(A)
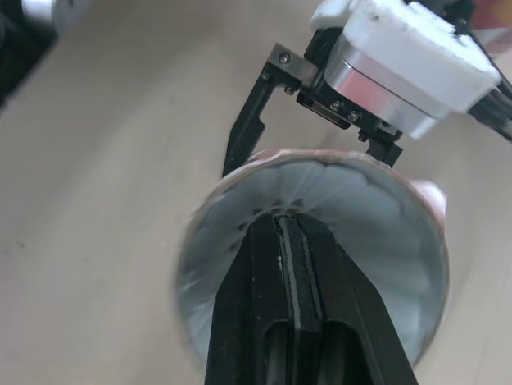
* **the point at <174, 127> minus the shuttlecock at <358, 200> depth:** 0.13 m
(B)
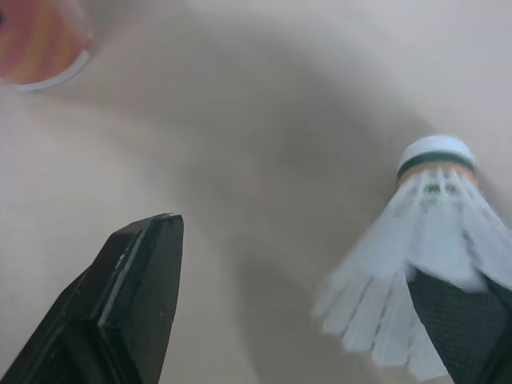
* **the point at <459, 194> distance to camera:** 0.11 m
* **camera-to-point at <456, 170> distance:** 0.12 m
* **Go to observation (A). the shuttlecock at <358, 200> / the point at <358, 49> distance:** 0.04 m
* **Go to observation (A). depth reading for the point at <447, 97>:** 0.10 m
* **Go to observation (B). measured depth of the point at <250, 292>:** 0.12 m
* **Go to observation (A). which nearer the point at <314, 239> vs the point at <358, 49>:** the point at <314, 239>
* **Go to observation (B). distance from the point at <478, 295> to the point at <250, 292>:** 0.08 m
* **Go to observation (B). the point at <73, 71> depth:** 0.17 m
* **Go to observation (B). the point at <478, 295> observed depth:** 0.06 m
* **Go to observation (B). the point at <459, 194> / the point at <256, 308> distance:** 0.08 m
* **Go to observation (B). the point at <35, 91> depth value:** 0.17 m
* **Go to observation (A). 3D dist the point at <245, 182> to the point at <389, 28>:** 0.06 m
